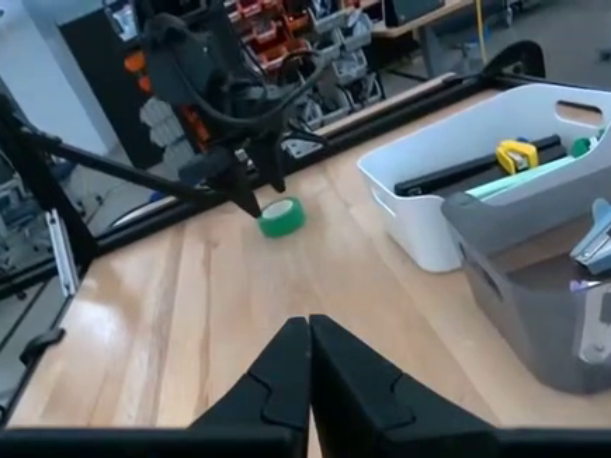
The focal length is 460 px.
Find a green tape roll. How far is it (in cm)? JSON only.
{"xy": [283, 218], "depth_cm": 57.1}
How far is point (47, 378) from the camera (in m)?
0.516
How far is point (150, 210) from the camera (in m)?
0.840
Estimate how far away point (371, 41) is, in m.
2.215
